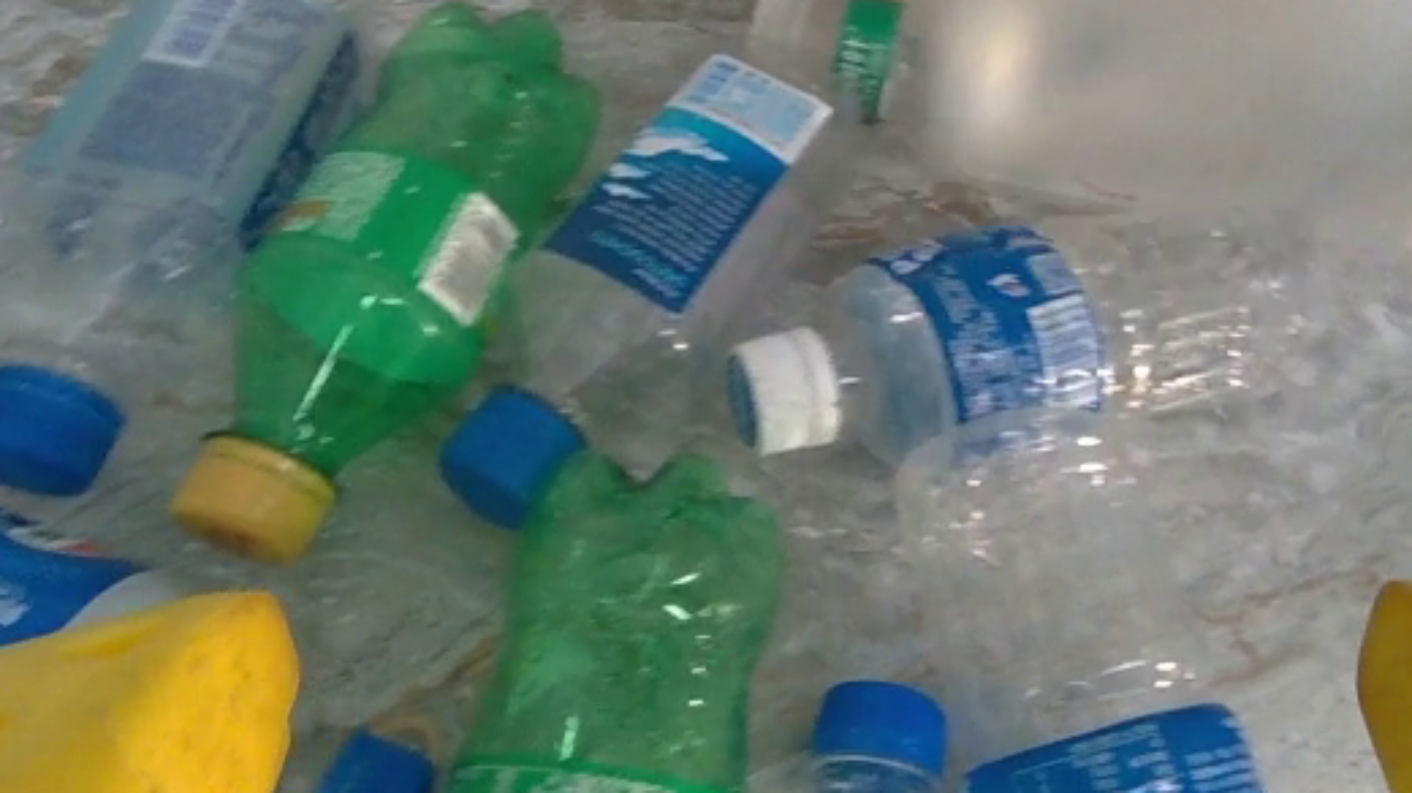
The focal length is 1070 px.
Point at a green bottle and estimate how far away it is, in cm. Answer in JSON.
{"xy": [367, 289], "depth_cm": 24.7}
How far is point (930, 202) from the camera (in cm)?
36.9
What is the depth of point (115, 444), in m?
0.248
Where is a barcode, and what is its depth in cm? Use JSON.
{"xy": [210, 4], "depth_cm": 28.7}
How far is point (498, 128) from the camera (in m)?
0.285
